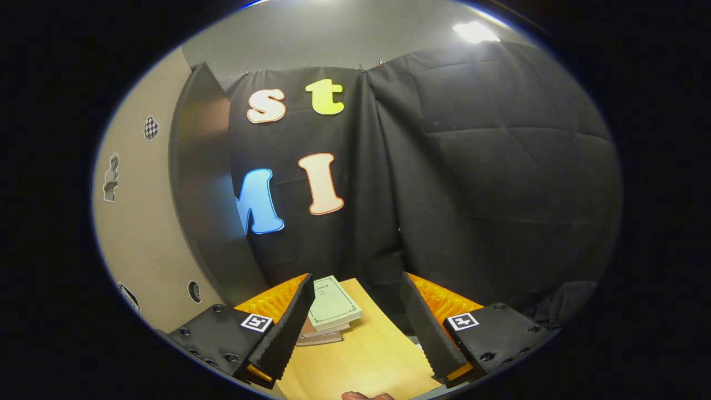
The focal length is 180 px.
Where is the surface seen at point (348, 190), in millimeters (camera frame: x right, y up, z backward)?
(-42, 74, -863)

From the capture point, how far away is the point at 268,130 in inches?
26.41

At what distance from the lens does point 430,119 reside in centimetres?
58.8

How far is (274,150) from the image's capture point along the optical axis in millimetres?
696

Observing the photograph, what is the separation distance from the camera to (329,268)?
0.845 m

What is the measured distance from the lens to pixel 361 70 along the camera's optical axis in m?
0.826

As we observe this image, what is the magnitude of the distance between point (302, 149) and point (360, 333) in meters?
0.889

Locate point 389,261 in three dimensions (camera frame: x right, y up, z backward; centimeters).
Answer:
(16.7, -33.6, -85.2)

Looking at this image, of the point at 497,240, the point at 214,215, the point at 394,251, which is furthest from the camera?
the point at 394,251

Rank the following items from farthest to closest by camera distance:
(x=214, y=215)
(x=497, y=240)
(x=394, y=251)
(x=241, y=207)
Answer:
1. (x=394, y=251)
2. (x=241, y=207)
3. (x=497, y=240)
4. (x=214, y=215)

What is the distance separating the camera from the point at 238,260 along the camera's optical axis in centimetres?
38.4

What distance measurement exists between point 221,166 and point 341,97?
761 mm

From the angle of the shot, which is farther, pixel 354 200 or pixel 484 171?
pixel 354 200

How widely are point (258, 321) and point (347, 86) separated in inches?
44.86

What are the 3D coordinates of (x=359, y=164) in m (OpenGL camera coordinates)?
(0.015, 0.221, -0.842)

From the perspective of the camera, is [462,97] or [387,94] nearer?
[462,97]

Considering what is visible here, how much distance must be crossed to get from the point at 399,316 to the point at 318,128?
1283 millimetres

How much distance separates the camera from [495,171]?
439 mm

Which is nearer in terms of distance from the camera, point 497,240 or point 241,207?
point 497,240

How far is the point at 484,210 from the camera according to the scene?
485 millimetres

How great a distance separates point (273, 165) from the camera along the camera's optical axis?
0.699 meters

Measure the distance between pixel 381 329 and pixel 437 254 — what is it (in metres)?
0.394

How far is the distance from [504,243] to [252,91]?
4.257ft
